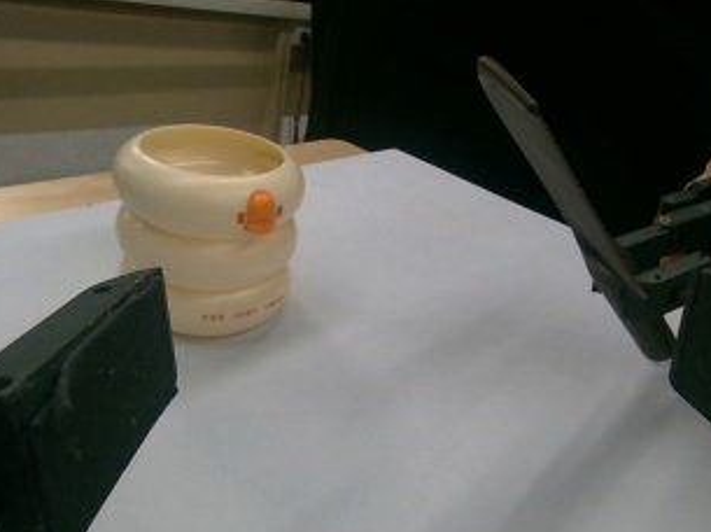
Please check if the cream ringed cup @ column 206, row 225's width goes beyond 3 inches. yes
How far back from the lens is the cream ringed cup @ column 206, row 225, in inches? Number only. 10.0
